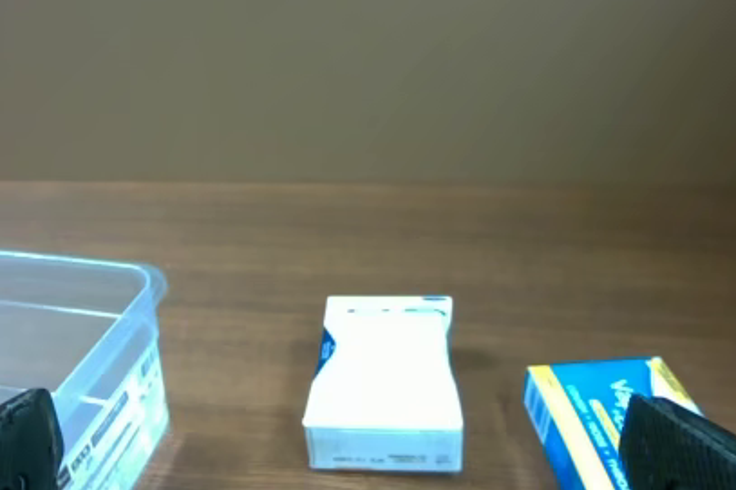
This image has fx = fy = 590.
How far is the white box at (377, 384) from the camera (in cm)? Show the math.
Real size ≈ 7.5 cm
Opposite edges: (313, 384), (454, 384)
Size in the image = 454 - 313 = 141 px
Depth = focal length · real size / size in the image = 590 · 7.5 / 141 = 31.4 cm
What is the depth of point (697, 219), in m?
0.55
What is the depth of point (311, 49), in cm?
57.5
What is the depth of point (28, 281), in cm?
32.2
